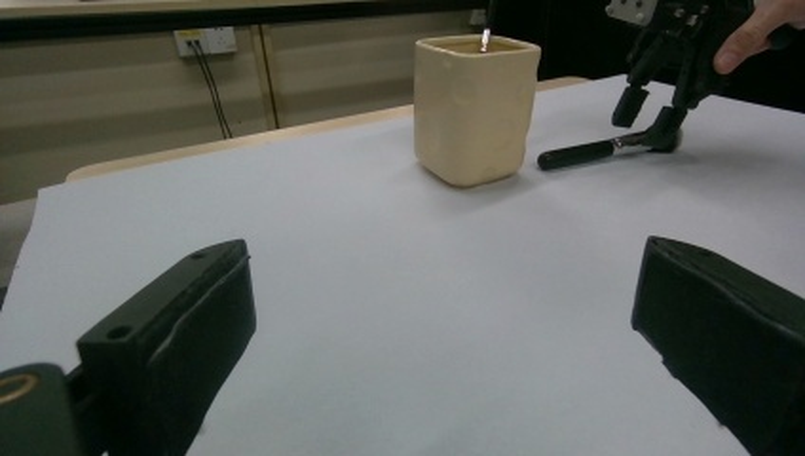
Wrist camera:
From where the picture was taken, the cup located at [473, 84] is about 29.8cm away.
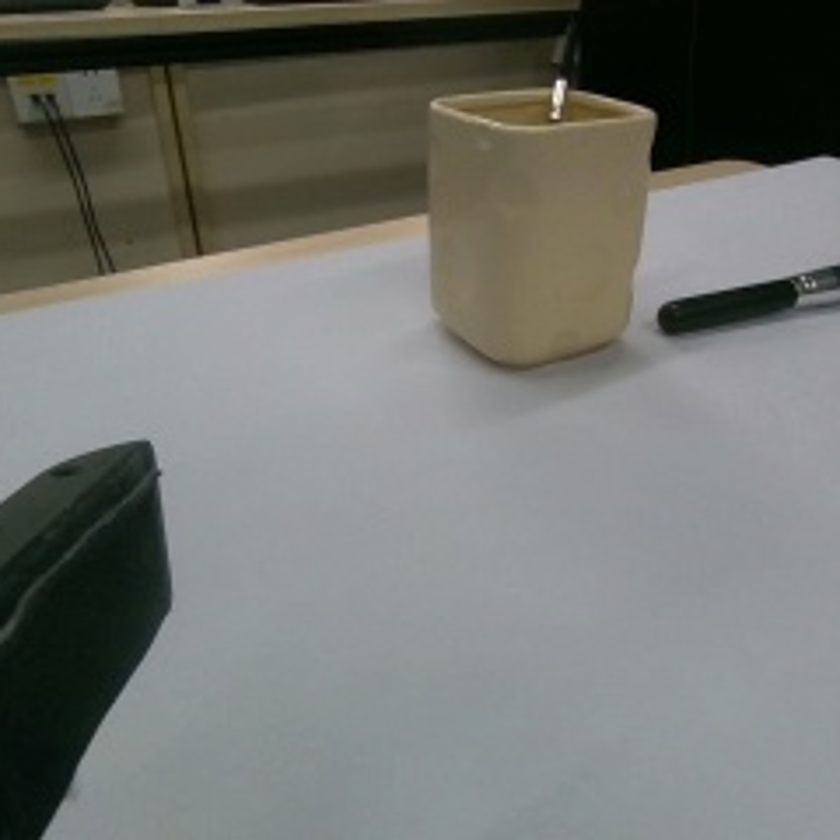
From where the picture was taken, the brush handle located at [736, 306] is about 38.8cm away.
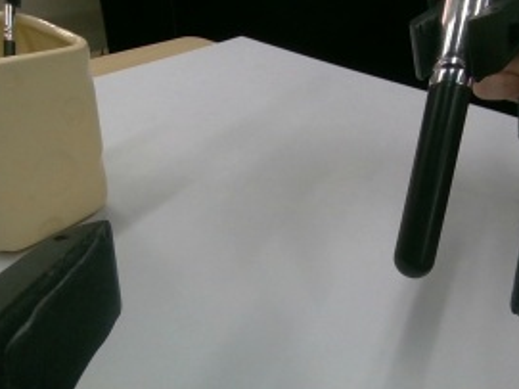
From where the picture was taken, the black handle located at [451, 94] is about 16.0cm away.
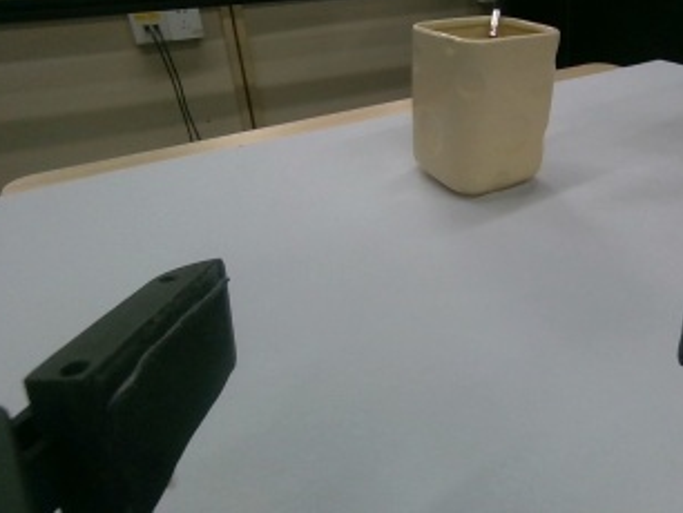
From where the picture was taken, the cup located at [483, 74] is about 29.9cm away.
